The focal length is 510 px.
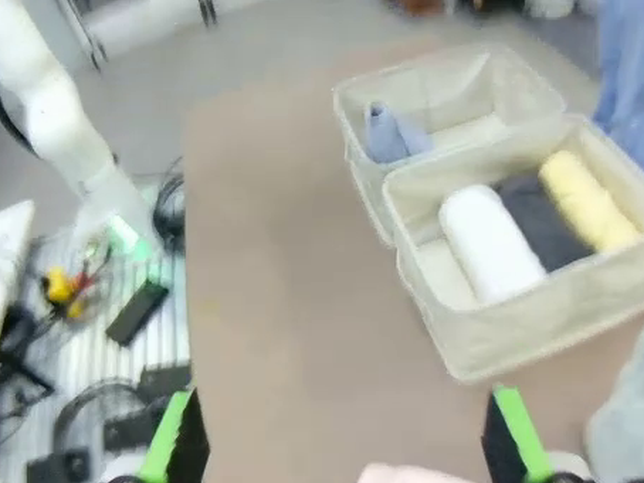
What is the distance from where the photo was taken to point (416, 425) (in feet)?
1.737

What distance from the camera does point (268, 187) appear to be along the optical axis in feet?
2.799

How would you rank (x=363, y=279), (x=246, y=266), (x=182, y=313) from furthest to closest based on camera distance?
(x=182, y=313)
(x=246, y=266)
(x=363, y=279)

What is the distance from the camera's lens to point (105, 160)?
943mm

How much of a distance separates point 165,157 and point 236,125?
177.5 centimetres

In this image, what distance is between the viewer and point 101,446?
75.7 centimetres

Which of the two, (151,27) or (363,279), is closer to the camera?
(363,279)

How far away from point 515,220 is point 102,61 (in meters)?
4.295

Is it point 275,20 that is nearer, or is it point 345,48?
point 345,48

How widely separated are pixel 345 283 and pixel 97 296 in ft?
1.928

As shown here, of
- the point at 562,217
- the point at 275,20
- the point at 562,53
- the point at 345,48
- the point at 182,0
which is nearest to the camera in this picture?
the point at 562,217

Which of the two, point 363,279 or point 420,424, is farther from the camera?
point 363,279

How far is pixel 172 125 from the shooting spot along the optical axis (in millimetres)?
2860

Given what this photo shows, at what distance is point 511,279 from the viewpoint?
1.712ft

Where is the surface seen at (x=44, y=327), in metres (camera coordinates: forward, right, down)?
(0.936, -0.568, 0.172)

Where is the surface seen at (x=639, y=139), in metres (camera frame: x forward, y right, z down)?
(0.576, 0.414, -0.138)

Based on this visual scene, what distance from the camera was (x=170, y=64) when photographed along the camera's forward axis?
347.6 cm

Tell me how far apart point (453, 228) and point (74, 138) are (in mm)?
658

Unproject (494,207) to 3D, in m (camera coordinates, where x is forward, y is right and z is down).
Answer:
(0.591, 0.206, -0.042)

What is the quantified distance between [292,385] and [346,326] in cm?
10.1

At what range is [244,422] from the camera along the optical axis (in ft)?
1.912

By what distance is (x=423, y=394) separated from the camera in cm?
55.2

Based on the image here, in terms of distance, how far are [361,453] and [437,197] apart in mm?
324
